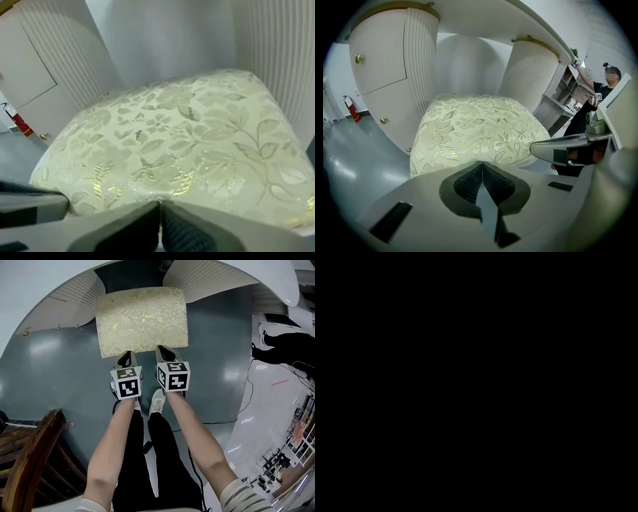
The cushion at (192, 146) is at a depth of 0.13 m.
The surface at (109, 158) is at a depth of 0.15 m.
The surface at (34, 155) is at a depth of 1.24 m.
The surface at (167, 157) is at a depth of 0.13 m.
